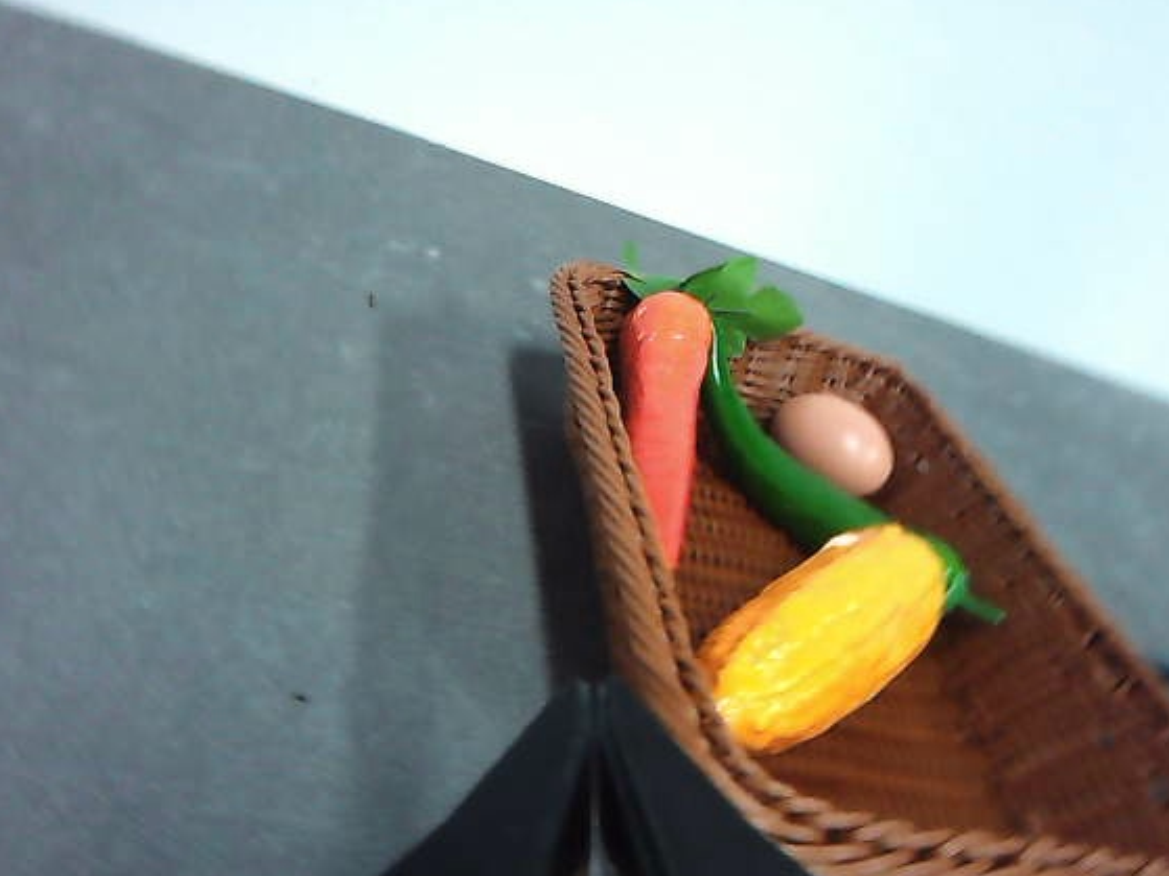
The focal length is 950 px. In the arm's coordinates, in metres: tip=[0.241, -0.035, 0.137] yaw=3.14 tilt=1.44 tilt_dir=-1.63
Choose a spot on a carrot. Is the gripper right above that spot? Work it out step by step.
Carrot: pixel (663, 408)
Where the gripper would land: below the picture
Offset right in the picture ≈ 0.052 m
Offset up in the picture ≈ 0.242 m
Picture right, in the arm's axes = (cos(yaw), sin(yaw)) = (cos(3.14), sin(3.14)) = (-1.000, 0.002)
Picture up, in the arm's axes = (-sin(yaw), cos(yaw)) = (-0.002, -1.000)
Move = offset right × picture right + offset up × picture up = 0.052 × (-1.000, 0.002) + 0.242 × (-0.002, -1.000) = (-0.052, -0.242) m
Target = tip + move = (0.241, -0.035) + (-0.052, -0.242) = (0.189, -0.277) m
Distance to move = √((-0.052)² + (-0.242)²) = 0.248 m
Lined up (within 0.02 m)? 0.248 ≥ 0.02, so no
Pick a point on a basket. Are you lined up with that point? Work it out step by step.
Basket: pixel (1080, 799)
Where the gripper would land: below the picture
Offset right in the picture ≈ 0.203 m
Offset up in the picture ≈ 0.124 m
Picture right, in the arm's axes = (cos(yaw), sin(yaw)) = (cos(3.14), sin(3.14)) = (-1.000, 0.002)
Picture up, in the arm's axes = (-sin(yaw), cos(yaw)) = (-0.002, -1.000)
Move = offset right × picture right + offset up × picture up = 0.203 × (-1.000, 0.002) + 0.124 × (-0.002, -1.000) = (-0.203, -0.124) m
Target = tip + move = (0.241, -0.035) + (-0.203, -0.124) = (0.038, -0.159) m
Distance to move = √((-0.203)² + (-0.124)²) = 0.238 m
Lined up (within 0.02 m)? 0.238 ≥ 0.02, so no
